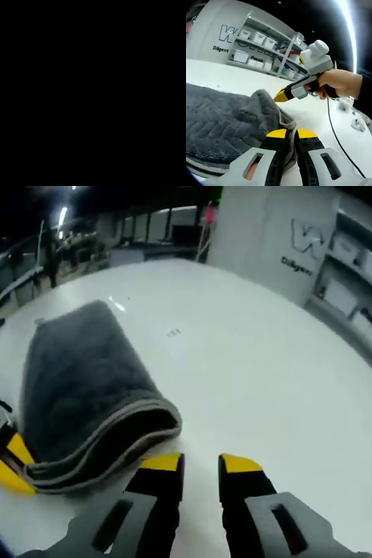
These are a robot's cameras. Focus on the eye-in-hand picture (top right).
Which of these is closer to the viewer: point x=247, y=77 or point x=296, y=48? point x=247, y=77
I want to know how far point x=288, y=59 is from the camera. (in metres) 2.39
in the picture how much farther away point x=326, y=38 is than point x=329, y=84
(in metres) 2.15
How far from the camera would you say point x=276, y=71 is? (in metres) 2.95
